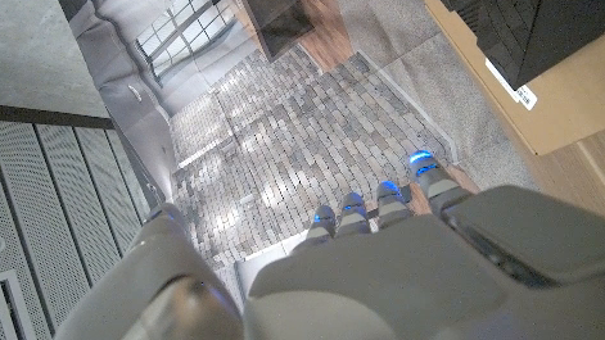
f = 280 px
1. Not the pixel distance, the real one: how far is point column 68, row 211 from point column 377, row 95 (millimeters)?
1494
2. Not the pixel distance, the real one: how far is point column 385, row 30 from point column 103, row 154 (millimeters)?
1699
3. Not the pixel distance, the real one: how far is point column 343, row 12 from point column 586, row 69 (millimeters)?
497
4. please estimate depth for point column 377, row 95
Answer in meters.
0.624
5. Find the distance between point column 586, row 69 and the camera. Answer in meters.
0.209
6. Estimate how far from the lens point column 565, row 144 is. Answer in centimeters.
27.4
